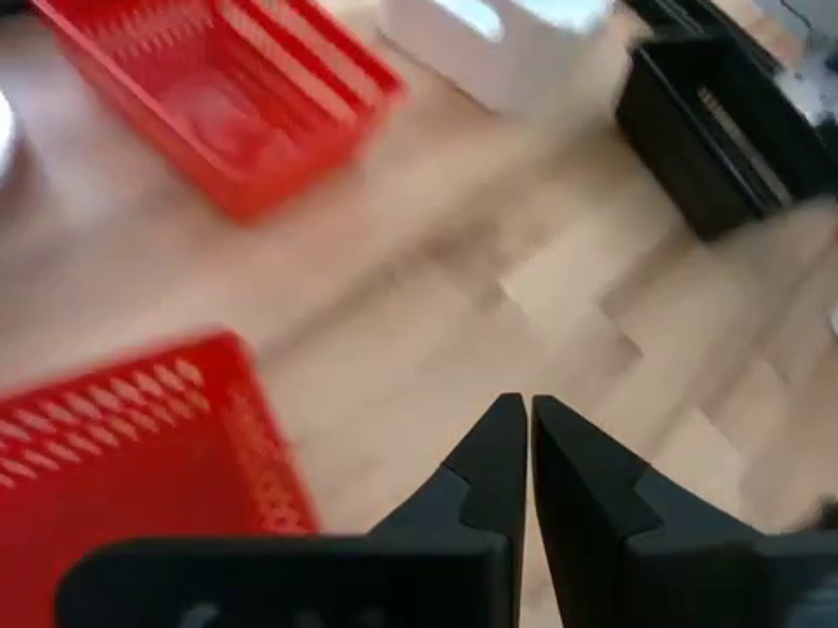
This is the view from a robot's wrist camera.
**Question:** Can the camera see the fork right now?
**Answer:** No

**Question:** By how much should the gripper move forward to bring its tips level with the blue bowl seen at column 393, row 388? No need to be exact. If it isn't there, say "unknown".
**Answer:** unknown

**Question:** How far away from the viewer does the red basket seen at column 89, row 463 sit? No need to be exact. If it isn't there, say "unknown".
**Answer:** 22 centimetres

